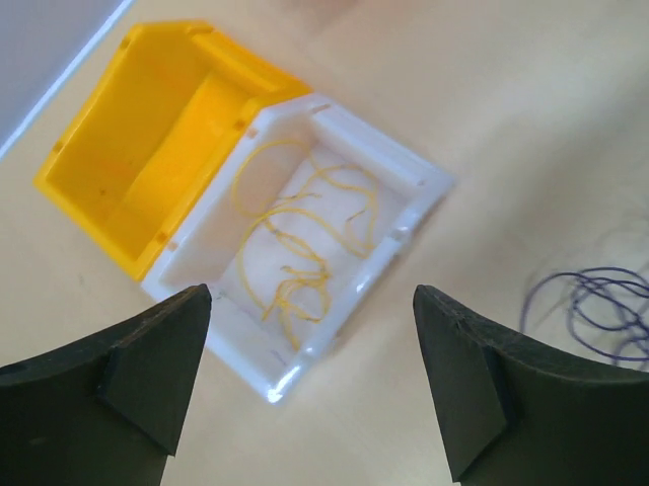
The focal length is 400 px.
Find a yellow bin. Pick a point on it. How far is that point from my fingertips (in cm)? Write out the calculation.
Where the fingertips would meet: at (311, 291), depth ≈ 14.9 cm
Yellow bin: at (178, 93), depth ≈ 33.2 cm
Forward = object depth - fingertip depth = 33.2 - 14.9 = 18.3 cm
Right of the fingertips ≈ -11.9 cm
Down from the fingertips ≈ -14.7 cm
Total distance = √(forward² + right² + down²) = √(18.3² + (-11.9)² + (-14.7)²) = 26.3 cm
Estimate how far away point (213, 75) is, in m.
0.343
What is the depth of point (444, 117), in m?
0.300
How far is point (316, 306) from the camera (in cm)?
30.7
